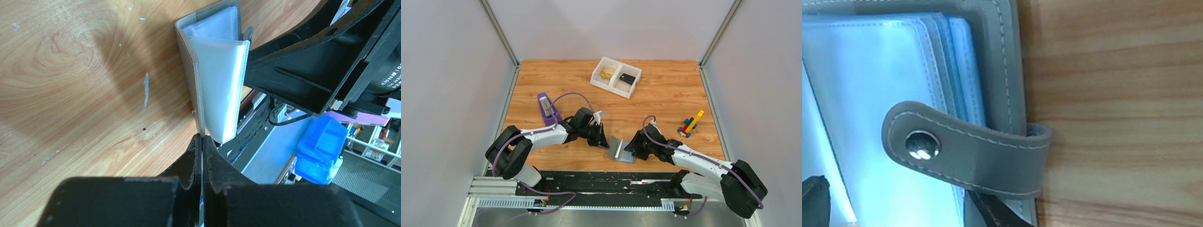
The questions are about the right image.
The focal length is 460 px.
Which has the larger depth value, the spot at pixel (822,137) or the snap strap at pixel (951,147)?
The spot at pixel (822,137).
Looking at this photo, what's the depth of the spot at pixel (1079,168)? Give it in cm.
About 14.0 cm.
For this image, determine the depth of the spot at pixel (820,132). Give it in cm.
About 17.0 cm.
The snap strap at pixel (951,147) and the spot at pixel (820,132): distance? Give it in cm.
About 7.4 cm.
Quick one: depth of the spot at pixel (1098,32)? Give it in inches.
About 4.7 in.
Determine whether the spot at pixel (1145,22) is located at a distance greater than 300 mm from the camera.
No.
